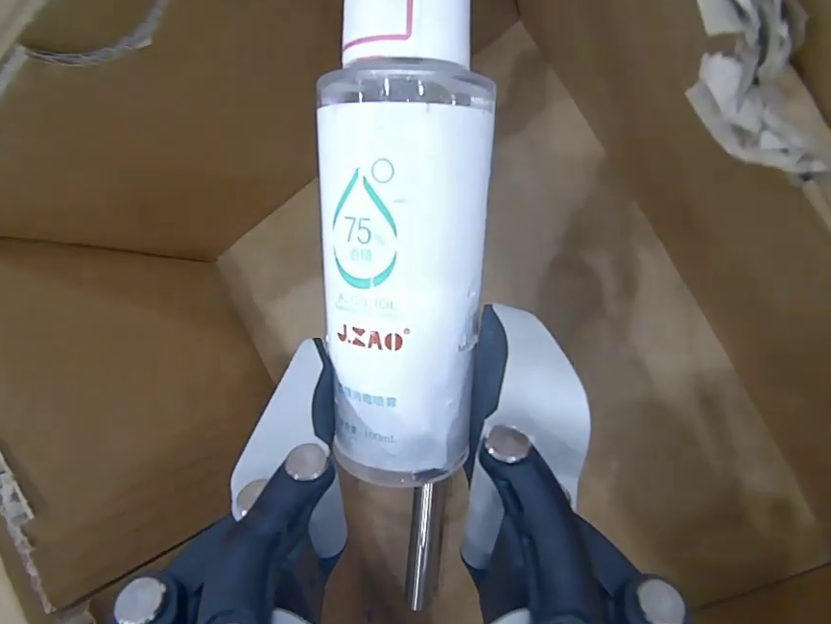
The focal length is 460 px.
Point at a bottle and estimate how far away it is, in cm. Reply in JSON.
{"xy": [402, 228], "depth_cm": 9.5}
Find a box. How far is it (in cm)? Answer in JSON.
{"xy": [62, 354], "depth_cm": 18.6}
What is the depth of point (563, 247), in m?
0.233
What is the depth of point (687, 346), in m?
0.218
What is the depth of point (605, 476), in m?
0.234
